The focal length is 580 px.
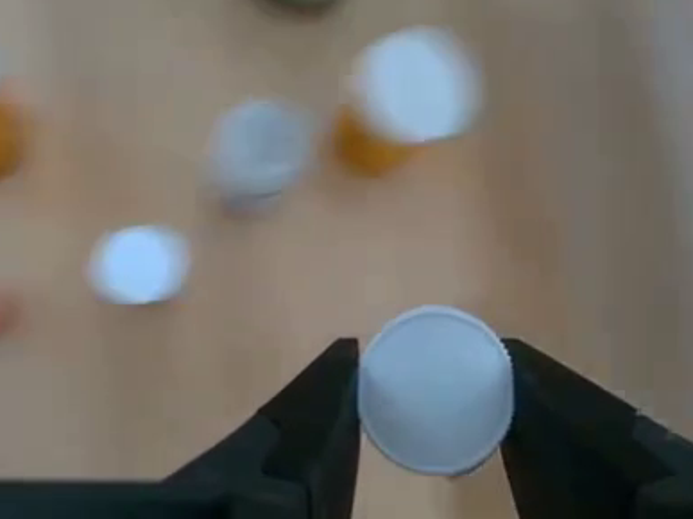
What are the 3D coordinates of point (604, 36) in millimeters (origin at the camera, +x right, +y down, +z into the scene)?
(152, -131, 340)

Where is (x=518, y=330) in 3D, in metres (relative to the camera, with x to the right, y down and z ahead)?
(0.089, 0.037, 0.297)

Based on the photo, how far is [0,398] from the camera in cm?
22.9

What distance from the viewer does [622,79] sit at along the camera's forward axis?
0.340 metres

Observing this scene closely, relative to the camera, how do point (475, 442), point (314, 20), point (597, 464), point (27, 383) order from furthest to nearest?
point (314, 20) > point (27, 383) > point (475, 442) > point (597, 464)

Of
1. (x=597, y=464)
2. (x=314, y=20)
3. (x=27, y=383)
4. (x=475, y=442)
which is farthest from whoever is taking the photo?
(x=314, y=20)

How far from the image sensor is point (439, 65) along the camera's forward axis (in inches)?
8.94

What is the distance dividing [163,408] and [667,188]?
0.302 meters

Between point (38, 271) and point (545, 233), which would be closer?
point (38, 271)

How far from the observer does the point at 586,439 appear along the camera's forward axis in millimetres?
68

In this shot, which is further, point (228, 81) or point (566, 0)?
point (566, 0)

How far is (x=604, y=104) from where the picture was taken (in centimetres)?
33.3

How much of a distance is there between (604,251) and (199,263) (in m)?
0.217

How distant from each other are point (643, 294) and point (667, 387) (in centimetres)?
5.4

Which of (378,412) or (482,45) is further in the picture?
(482,45)

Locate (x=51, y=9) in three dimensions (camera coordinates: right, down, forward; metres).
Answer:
(-0.126, -0.107, 0.256)

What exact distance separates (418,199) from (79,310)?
162mm

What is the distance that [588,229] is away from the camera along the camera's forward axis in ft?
1.043

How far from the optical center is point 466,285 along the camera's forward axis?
0.957 feet

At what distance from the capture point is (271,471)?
0.204 feet

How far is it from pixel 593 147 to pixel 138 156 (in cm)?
24.1

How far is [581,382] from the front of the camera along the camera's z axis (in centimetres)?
8.6

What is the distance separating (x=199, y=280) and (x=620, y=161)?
0.797 feet
